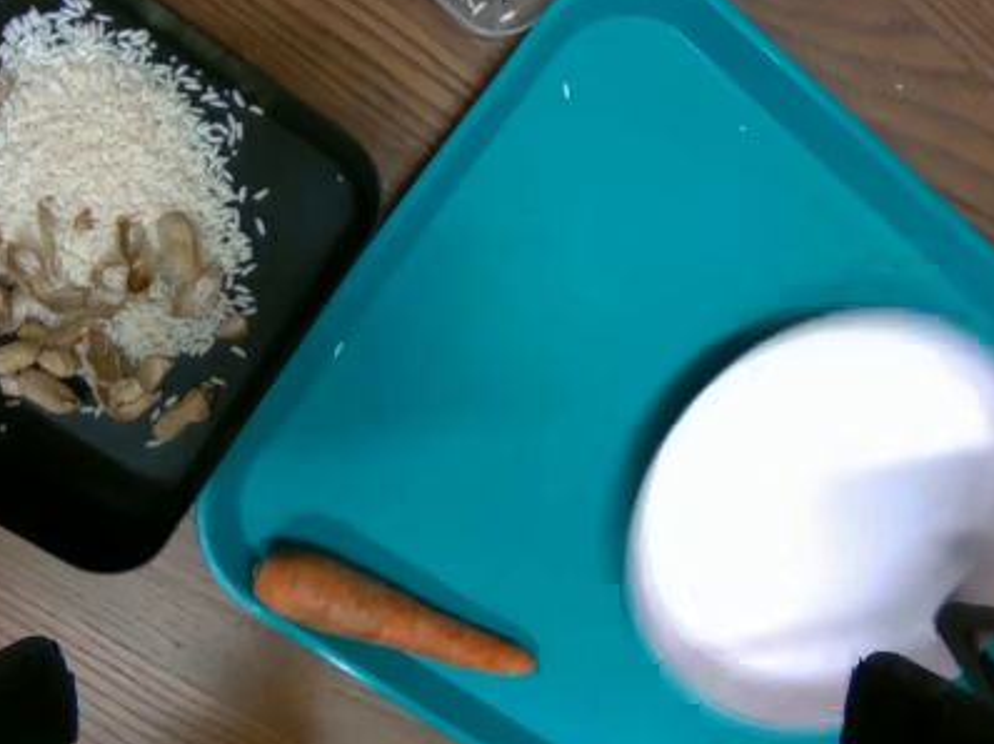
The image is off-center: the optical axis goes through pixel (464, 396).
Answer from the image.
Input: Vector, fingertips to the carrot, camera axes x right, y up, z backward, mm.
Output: -57, -42, -222
